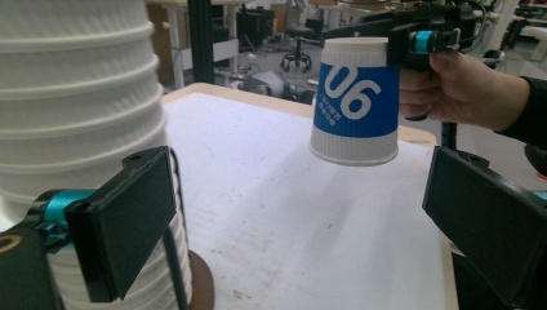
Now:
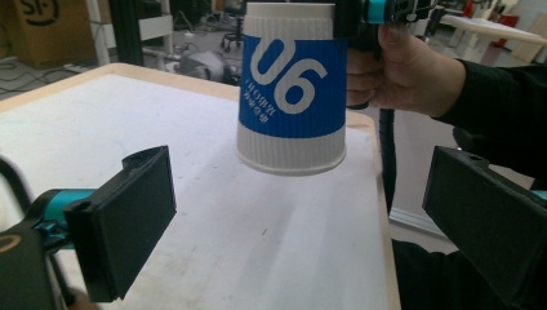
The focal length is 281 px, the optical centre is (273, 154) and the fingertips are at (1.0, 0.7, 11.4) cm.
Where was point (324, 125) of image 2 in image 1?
[377, 128]
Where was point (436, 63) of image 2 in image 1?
[495, 81]
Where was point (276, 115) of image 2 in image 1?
[341, 120]
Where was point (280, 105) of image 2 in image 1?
[345, 112]
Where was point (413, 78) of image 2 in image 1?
[469, 94]
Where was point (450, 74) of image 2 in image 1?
[512, 91]
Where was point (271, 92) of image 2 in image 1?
[338, 103]
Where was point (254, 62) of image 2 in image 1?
[328, 82]
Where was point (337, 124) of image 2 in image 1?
[389, 129]
